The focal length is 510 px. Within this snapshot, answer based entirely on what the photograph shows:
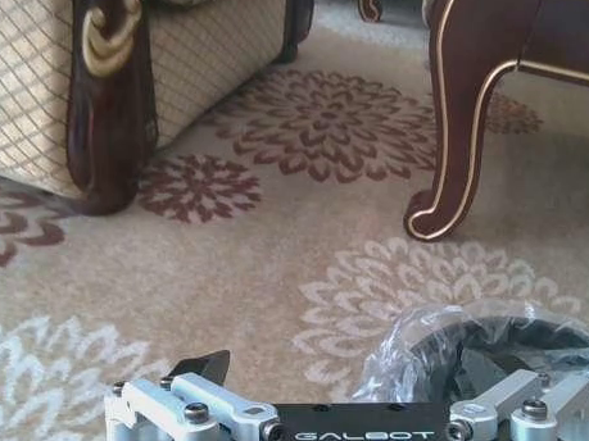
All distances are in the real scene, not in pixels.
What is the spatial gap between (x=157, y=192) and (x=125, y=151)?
11.6cm

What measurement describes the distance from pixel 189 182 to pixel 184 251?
189mm

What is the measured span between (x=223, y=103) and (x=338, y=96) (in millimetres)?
293

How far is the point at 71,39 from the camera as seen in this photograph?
632 mm

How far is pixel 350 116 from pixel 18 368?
870 millimetres

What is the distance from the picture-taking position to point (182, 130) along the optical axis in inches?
37.42

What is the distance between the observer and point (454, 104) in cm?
69.7

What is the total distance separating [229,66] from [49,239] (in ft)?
1.69

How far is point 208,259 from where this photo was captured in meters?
0.74

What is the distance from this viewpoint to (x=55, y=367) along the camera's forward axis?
569 mm

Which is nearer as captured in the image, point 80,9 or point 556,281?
point 80,9

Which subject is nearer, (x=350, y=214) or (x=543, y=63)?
(x=543, y=63)

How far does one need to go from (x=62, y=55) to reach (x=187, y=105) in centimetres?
31.7

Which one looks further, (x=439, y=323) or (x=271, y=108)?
(x=271, y=108)

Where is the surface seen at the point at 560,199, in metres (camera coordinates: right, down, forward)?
(0.532, -0.043, 0.983)

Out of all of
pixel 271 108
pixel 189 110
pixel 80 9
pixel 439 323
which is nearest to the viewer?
pixel 439 323

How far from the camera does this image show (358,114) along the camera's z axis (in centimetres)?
120.6

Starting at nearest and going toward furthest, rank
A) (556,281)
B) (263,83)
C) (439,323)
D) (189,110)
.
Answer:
(439,323), (556,281), (189,110), (263,83)

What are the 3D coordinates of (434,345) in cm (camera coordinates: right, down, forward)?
(8.6, 7.7, 30.4)

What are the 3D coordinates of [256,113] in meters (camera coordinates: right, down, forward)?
(-0.085, -0.240, 1.152)

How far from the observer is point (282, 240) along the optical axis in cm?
79.4

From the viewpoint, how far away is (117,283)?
68.4 centimetres

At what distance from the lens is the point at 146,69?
76.7 centimetres
